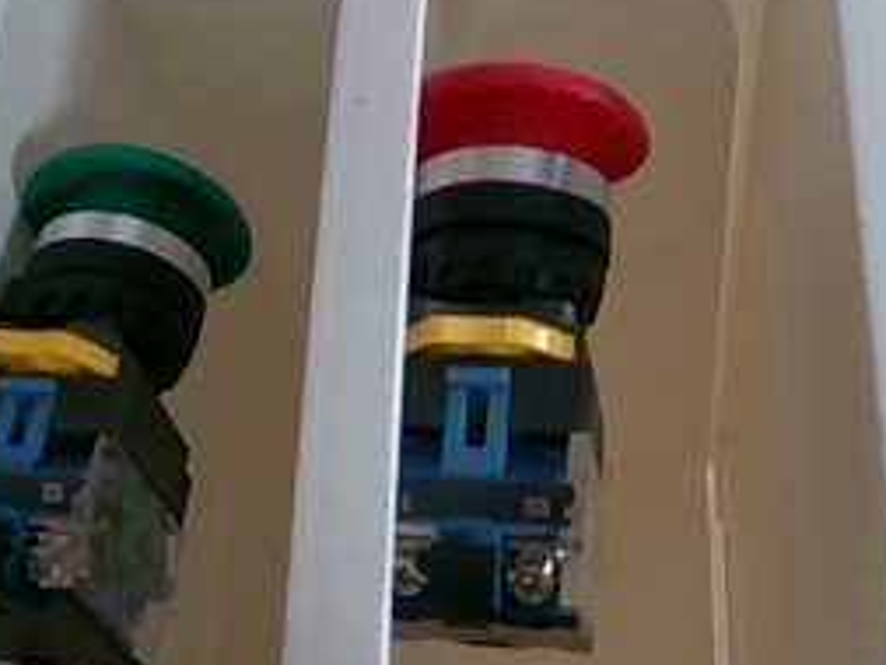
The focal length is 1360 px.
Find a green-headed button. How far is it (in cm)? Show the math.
Position in the image: (141, 183)
Edges: (33, 174), (249, 236)
Size in the image = √((249 - 33)² + (236 - 174)²) = 225 px
Actual size ≈ 3.4 cm
Depth = focal length × actual size / size in the image = 1360 × 3.4 / 225 = 20.6 cm
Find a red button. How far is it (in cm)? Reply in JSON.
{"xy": [509, 103], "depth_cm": 18.9}
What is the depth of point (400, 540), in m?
0.167
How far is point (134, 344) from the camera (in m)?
0.197
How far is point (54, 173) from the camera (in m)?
0.207
